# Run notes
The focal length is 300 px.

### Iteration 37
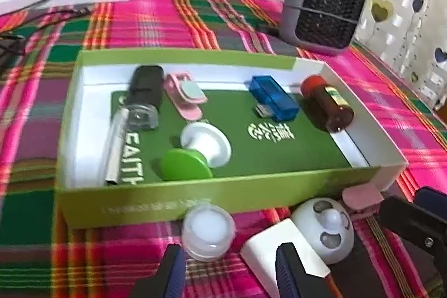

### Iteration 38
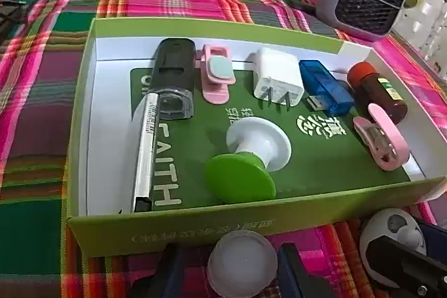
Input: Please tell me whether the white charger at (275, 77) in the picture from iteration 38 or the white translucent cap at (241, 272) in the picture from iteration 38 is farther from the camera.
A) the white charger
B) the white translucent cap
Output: A
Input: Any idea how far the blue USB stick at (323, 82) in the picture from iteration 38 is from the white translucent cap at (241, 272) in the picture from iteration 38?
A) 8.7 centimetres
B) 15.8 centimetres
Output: B
